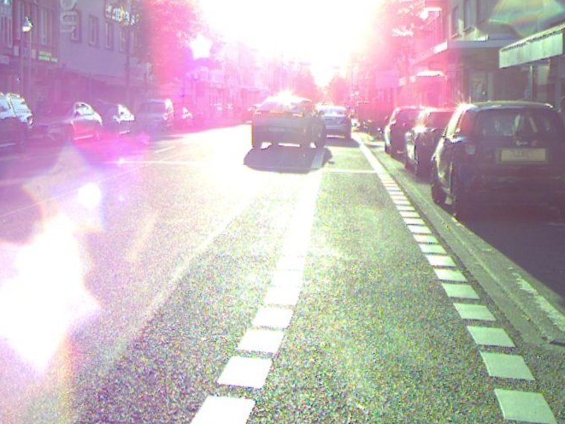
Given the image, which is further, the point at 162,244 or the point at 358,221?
the point at 358,221

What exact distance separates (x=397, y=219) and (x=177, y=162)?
24.1 ft

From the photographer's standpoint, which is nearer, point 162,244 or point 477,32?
point 162,244

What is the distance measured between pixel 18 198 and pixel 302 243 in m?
4.46

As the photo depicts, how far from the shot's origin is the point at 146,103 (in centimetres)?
4318

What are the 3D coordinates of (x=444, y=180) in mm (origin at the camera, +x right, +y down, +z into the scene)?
(2264, -452, 12483)

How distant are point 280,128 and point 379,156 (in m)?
4.63

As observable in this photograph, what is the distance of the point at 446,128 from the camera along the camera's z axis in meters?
12.3

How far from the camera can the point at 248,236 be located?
9.17 metres

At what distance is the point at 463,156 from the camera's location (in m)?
11.8

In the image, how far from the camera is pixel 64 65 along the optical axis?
3909 cm

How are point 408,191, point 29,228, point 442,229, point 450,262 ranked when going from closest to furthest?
1. point 450,262
2. point 29,228
3. point 442,229
4. point 408,191

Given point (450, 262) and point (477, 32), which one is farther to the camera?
point (477, 32)

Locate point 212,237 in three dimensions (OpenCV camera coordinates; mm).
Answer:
(-764, 253, 9068)

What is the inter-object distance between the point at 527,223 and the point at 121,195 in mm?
5384

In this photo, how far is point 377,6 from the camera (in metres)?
37.6

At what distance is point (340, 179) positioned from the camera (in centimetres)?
1547

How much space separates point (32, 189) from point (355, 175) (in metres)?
6.65

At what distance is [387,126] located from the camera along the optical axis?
25102 millimetres

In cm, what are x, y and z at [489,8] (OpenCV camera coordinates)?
(866, -831, 3649)

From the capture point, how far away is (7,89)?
3449cm

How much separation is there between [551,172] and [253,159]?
28.3 feet

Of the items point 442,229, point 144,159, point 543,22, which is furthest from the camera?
point 543,22
